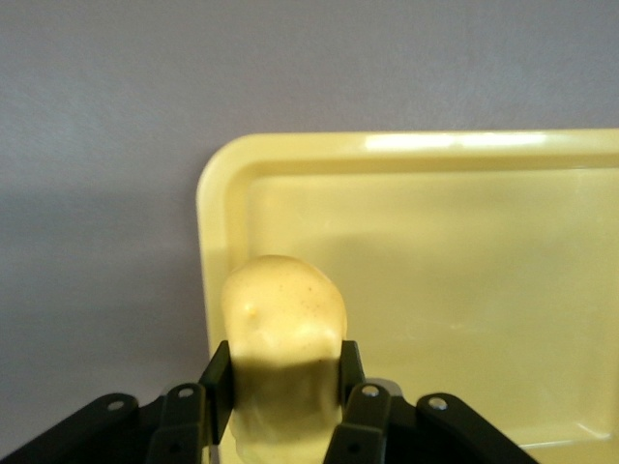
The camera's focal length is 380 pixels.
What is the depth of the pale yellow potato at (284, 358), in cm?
14.4
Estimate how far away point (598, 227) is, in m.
0.253
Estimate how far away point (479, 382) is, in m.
0.265
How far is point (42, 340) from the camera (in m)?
0.234
